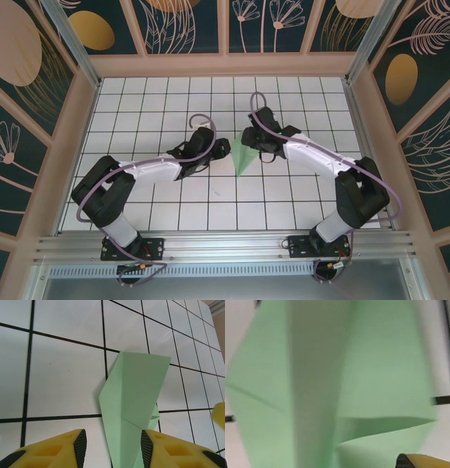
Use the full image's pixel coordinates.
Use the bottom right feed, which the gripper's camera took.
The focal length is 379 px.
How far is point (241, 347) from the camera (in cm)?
22.1
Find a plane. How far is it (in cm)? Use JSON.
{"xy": [331, 371], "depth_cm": 20.2}
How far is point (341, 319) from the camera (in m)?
0.20
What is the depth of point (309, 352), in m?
0.21
